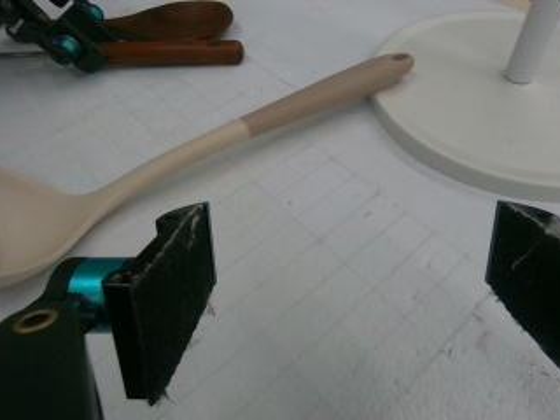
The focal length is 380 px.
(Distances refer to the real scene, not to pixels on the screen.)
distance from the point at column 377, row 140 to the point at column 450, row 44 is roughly 118 mm
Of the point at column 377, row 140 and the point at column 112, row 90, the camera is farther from the point at column 112, row 90.
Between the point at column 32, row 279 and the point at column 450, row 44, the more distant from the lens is the point at column 450, row 44.
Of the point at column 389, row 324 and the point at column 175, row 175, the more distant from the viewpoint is the point at column 175, row 175.
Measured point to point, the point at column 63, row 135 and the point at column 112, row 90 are 56 mm apart.
